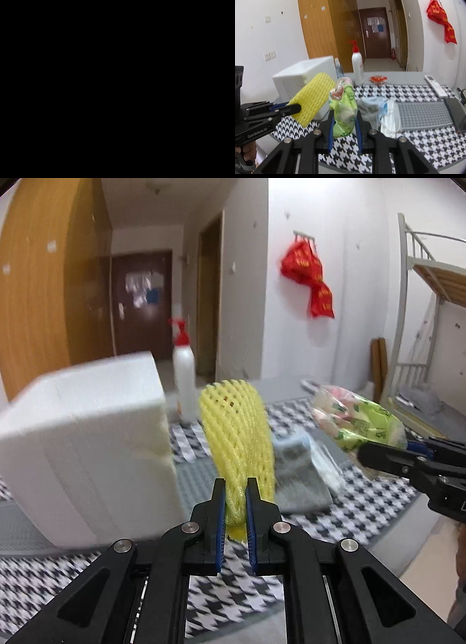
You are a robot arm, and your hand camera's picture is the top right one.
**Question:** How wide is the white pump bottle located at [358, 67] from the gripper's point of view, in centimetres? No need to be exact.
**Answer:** About 5 centimetres.

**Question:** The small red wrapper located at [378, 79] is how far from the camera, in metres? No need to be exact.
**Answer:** About 0.44 metres.

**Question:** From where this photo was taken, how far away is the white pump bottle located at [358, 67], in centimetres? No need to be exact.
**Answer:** About 42 centimetres.

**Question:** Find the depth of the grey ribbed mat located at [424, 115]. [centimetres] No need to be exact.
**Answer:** About 22 centimetres.

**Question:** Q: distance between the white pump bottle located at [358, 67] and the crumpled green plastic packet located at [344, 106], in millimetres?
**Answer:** About 341 millimetres.

